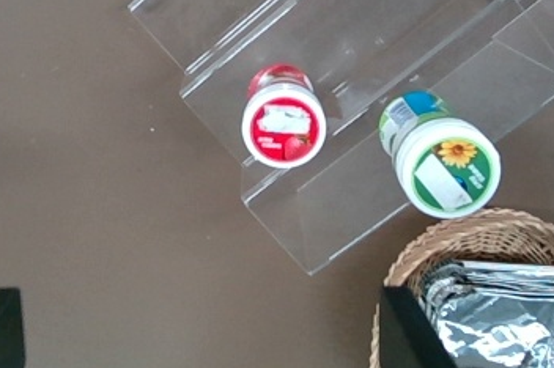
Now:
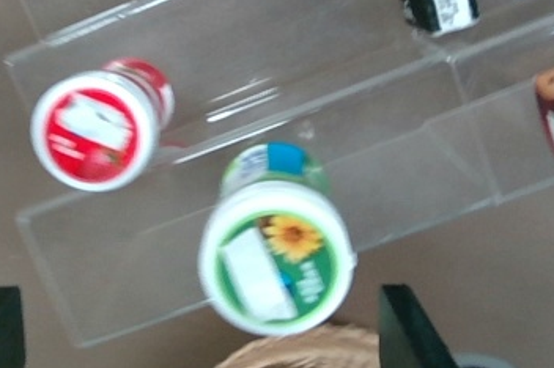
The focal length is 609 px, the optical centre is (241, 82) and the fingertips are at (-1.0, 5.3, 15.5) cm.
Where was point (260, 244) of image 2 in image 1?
[438, 162]
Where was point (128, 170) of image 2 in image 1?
[315, 144]
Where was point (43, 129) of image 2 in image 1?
[250, 137]
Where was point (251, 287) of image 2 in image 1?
[439, 191]
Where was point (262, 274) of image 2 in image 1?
[445, 180]
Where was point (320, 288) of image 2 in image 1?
[484, 177]
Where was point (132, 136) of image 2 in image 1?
[312, 121]
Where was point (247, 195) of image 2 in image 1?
[418, 136]
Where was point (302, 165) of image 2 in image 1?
[433, 103]
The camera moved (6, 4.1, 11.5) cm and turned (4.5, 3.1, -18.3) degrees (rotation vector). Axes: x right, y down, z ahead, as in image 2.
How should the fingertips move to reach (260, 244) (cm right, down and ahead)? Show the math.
Match in image 1: (438, 162)
Lens distortion: small
Without the rotation = (438, 162) rotated by (-4.5, -3.1, 18.3) degrees = (363, 262)
Shift in x = 363 - 260 = 103 px
Pixels from centre = 363 - 241 = 122 px
Depth = (focal length * move right - pixels from centre * move ahead) / shift = (609 * 6 - 122 * 11.5) / 103 = (3654 - 1403) / 103 = 2251 / 103 = 21.9 cm
Right of the camera = (x - centre x) * depth / focal length = (260 - 241) * 21.9 / 609 = 0.7 cm
Down from the camera = (y - centre y) * depth / focal length = (244 - 82) * 21.9 / 609 = 5.8 cm
Offset = (right, down, depth) - fingertips = (0.7, 5.8, 21.9) - (-1.0, 5.3, 15.5) = (1.7, 0.5, 6.4) cm
Between the fingers? no
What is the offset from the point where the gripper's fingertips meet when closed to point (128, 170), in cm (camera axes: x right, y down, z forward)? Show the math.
Match in image 1: (315, 144)
Lens distortion: small
Without the rotation = (315, 144) rotated by (-4.5, -3.1, 18.3) degrees = (252, 207)
Shift in x = 252 - 128 = 124 px
Pixels from centre = 252 - 241 = 11 px
Depth = (focal length * move right - pixels from centre * move ahead) / shift = (609 * 6 - 11 * 11.5) / 124 = (3654 - 126.5) / 124 = 3527.5 / 124 = 28.4 cm
Right of the camera = (x - centre x) * depth / focal length = (128 - 241) * 28.4 / 609 = -5.3 cm
Down from the camera = (y - centre y) * depth / focal length = (170 - 82) * 28.4 / 609 = 4.1 cm
Offset = (right, down, depth) - fingertips = (-5.3, 4.1, 28.4) - (-1.0, 5.3, 15.5) = (-4.3, -1.2, 12.9) cm
Between the fingers? no
